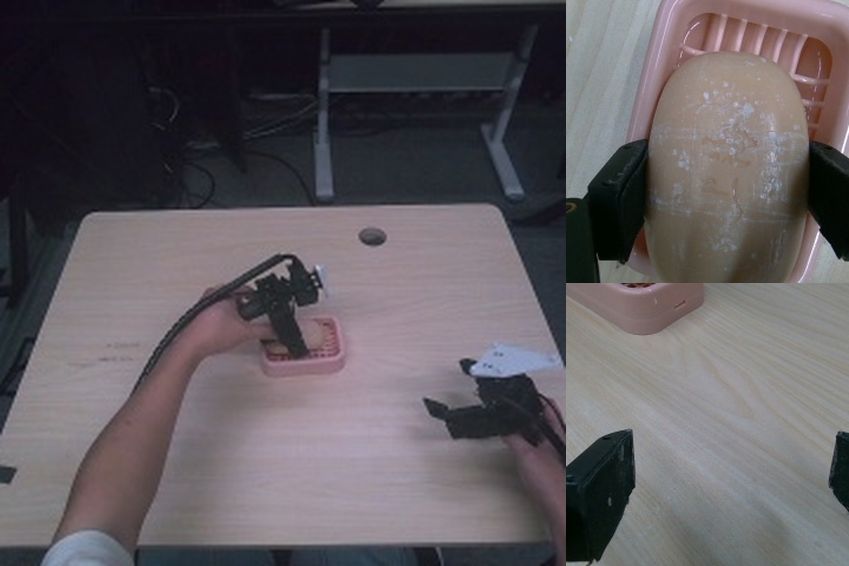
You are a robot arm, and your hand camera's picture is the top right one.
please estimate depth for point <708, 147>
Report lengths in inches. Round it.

3

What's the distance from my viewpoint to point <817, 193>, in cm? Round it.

8

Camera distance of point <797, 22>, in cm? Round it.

10

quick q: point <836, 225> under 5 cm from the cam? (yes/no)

No.

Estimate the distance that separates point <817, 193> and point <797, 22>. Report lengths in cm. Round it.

7

